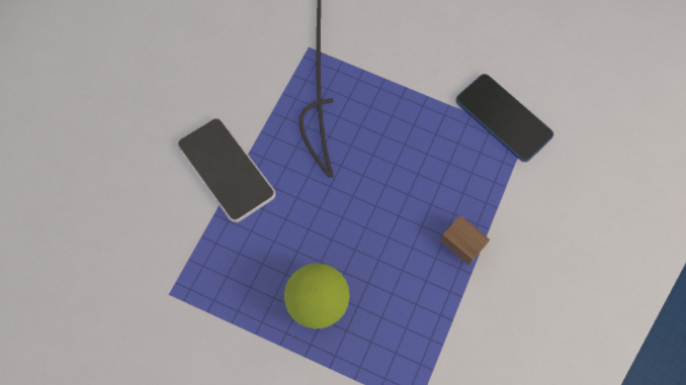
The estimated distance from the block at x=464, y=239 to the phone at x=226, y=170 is 34.9 cm.
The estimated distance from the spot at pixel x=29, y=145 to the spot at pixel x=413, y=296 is 58.5 cm.
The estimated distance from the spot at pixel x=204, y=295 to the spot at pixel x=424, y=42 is 50.9 cm.
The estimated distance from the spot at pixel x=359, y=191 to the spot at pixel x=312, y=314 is 21.0 cm.
